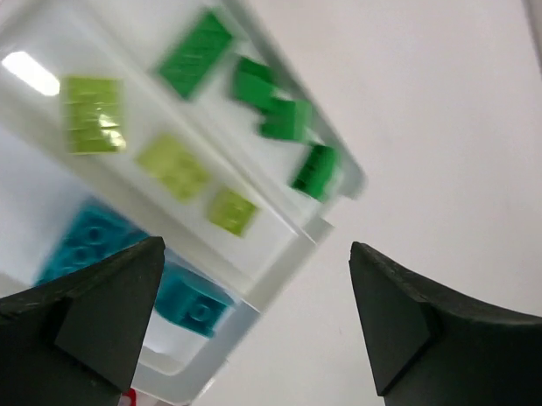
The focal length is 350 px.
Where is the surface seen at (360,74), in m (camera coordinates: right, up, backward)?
(0.087, 0.125, -0.336)

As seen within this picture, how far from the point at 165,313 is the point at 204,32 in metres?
0.208

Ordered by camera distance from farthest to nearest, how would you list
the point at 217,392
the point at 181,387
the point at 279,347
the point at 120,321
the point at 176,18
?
the point at 279,347 → the point at 217,392 → the point at 181,387 → the point at 176,18 → the point at 120,321

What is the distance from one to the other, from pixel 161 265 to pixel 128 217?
121 millimetres

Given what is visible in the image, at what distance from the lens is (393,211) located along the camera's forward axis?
411 mm

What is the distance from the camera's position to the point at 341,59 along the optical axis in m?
0.321

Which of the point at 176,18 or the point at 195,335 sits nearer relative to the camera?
the point at 176,18

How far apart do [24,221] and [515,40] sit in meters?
0.567

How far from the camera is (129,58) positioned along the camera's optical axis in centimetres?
23.4

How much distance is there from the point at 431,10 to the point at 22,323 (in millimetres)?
429

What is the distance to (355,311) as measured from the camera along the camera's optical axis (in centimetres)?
42.5

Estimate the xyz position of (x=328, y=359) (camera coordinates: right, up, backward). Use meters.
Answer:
(0.072, -0.195, -0.424)

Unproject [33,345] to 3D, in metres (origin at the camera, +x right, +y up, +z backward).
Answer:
(-0.048, -0.029, -0.068)

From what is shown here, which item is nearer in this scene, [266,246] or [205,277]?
[205,277]

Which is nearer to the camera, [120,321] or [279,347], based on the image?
[120,321]

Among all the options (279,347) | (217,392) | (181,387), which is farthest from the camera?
(279,347)

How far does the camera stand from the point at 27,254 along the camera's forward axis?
233 millimetres

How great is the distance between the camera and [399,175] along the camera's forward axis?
40.0cm

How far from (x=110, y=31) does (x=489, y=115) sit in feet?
1.505

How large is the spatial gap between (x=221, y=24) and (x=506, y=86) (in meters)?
0.405

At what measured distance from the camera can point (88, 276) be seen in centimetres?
9.7

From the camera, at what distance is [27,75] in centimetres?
21.0

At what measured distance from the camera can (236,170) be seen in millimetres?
293
